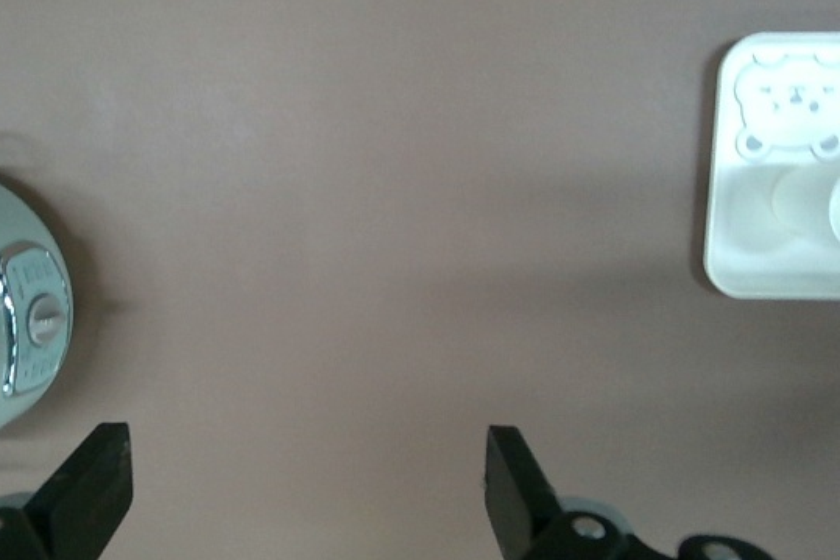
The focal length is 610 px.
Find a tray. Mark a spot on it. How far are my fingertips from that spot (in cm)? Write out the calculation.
Where the fingertips would meet: at (308, 458), depth ≈ 16.4 cm
Tray: at (761, 223), depth ≈ 52.0 cm
Forward = object depth - fingertip depth = 52.0 - 16.4 = 35.6 cm
Right of the fingertips ≈ 37.1 cm
Down from the fingertips ≈ -6.7 cm
Distance = sqrt(forward^2 + right^2 + down^2) = sqrt(35.6^2 + 37.1^2 + (-6.7)^2) = 51.9 cm
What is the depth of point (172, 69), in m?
0.533
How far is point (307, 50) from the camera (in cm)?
52.5
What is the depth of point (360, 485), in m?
0.571
